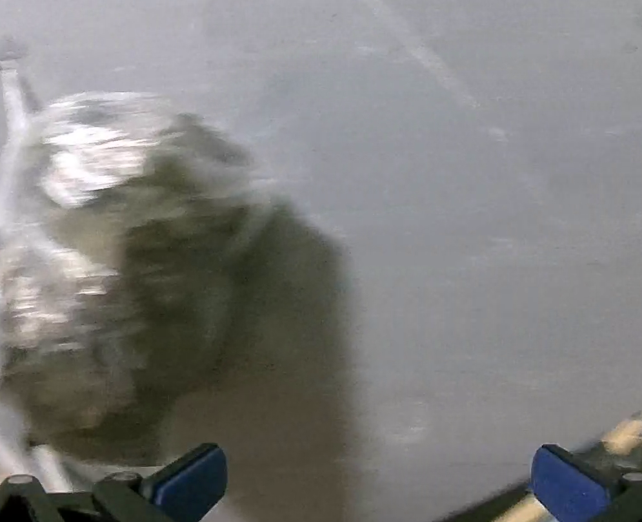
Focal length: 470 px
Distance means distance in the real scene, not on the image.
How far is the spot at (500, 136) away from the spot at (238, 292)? 23.5 centimetres
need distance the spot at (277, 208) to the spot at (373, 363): 14.3 centimetres
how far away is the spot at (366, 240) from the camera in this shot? 34.1 centimetres
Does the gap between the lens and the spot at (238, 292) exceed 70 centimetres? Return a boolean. False
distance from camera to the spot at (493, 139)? 29.1 centimetres
